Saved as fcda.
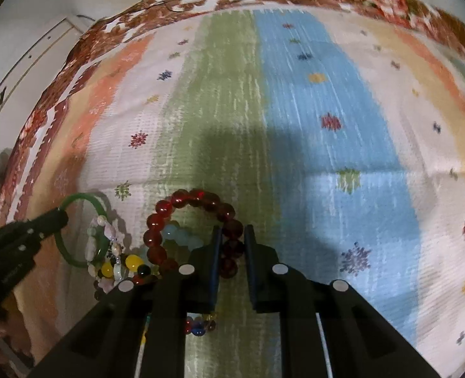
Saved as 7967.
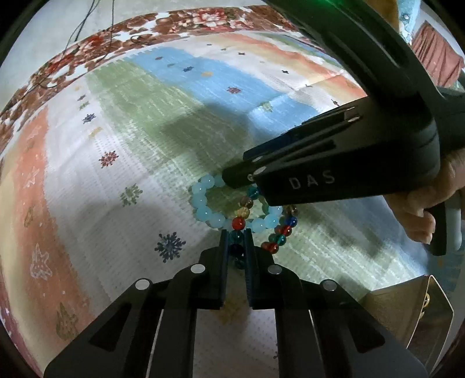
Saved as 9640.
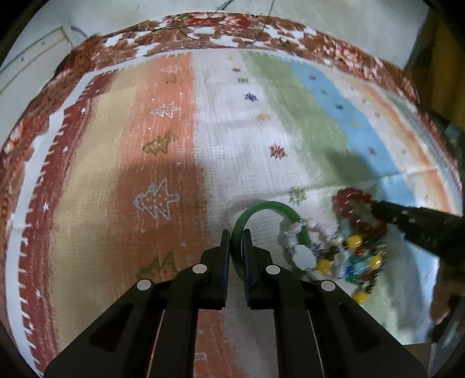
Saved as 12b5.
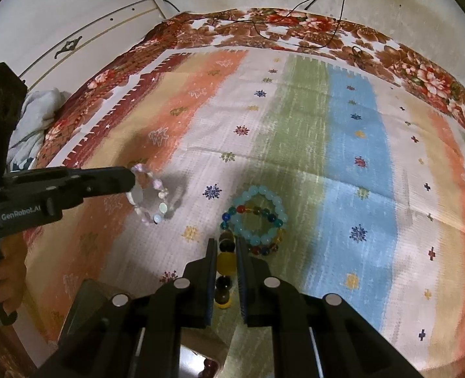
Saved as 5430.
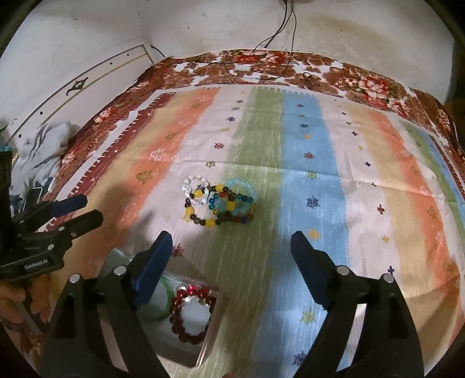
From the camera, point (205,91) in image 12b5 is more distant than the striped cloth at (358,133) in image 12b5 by 91 mm.
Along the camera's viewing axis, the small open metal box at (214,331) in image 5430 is 160 mm out.
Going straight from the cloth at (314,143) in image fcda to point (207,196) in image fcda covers 93 mm.
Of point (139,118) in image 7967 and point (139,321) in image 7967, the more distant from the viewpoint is point (139,118) in image 7967.
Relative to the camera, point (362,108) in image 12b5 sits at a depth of 324 mm.
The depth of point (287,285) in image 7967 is 63 mm.
